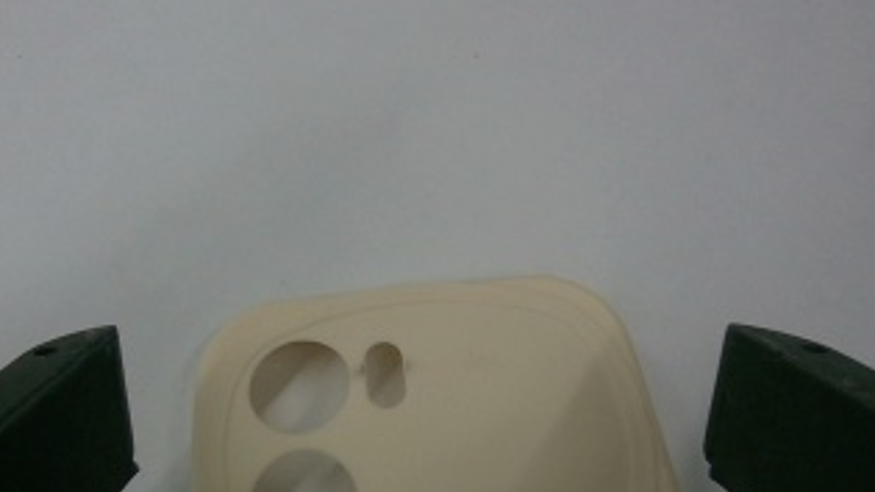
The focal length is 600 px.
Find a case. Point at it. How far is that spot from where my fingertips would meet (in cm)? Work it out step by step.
Where the fingertips would meet: pixel (423, 338), depth ≈ 11.2 cm
Case: pixel (434, 443), depth ≈ 10.3 cm
Ahead = object depth - fingertip depth = 10.3 - 11.2 = -0.9 cm
Right of the fingertips ≈ 0.1 cm
Down from the fingertips ≈ 1.8 cm
Total distance = sqrt(ahead^2 + right^2 + down^2) = sqrt((-0.9)^2 + 0.1^2 + 1.8^2) = 2.0 cm
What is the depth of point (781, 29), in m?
0.165
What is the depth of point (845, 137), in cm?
14.6
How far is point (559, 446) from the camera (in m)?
0.102
